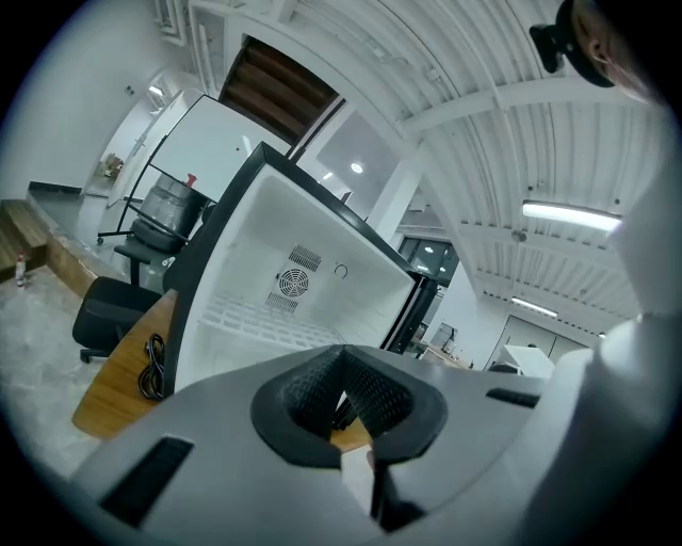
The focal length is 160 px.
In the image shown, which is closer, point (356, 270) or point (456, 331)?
point (356, 270)

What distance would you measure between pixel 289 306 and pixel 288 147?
1.692 meters

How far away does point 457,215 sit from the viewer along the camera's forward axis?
2.275m

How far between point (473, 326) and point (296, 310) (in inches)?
238.34

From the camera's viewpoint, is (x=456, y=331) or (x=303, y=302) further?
(x=456, y=331)

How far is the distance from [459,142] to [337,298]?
203.1cm

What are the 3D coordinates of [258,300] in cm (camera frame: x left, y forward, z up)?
(22.0, 39.8, -8.2)

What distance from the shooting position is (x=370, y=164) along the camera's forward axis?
2223 millimetres

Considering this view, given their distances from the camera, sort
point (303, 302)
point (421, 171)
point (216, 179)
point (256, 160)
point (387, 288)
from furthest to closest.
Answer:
point (421, 171)
point (216, 179)
point (303, 302)
point (387, 288)
point (256, 160)

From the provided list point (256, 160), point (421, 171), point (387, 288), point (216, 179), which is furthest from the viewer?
point (421, 171)

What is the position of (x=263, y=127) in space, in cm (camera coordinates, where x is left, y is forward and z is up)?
(77.8, 121.0, 143.3)

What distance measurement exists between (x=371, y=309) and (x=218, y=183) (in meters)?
1.710

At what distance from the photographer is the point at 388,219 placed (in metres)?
1.461

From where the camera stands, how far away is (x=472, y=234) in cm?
223.5

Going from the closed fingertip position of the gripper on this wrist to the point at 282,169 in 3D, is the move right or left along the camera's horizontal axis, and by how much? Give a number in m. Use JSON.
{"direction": "left", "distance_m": 0.081}

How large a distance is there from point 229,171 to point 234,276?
1497 mm

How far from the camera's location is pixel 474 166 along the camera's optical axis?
52.81 inches

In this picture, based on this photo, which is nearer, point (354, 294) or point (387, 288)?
point (387, 288)

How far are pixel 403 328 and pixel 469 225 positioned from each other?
294.7 centimetres

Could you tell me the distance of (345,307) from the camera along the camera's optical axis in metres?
0.493

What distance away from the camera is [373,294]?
0.430 m

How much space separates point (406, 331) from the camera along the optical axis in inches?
13.83

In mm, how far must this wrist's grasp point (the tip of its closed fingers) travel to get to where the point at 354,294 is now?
376

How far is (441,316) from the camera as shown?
500.5 cm

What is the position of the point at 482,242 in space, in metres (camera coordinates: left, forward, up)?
(-2.680, 2.464, 0.514)

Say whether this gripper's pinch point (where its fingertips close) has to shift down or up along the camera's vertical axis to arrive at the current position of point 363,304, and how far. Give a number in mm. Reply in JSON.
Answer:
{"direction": "down", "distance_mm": 45}

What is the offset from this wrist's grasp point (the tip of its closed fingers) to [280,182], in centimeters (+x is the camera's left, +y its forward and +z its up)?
(8.5, 7.4, 16.4)
